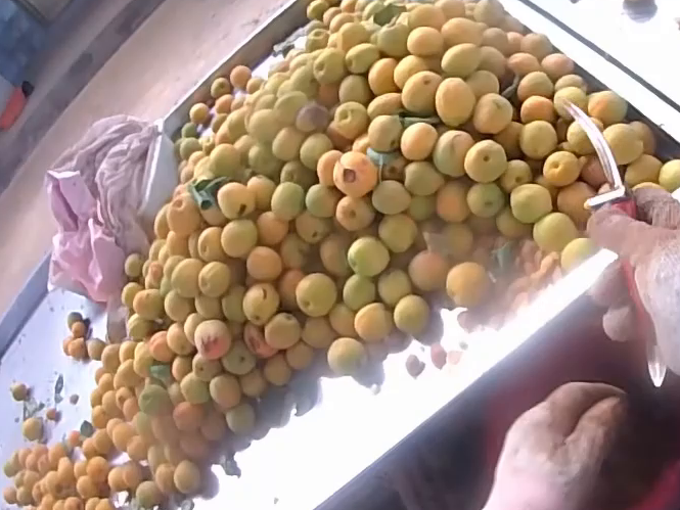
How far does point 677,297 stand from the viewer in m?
0.313

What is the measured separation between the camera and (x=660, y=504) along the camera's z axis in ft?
2.384

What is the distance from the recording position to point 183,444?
2.714 ft

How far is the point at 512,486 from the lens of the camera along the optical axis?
0.348 m

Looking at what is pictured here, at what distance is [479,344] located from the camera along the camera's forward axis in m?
0.647
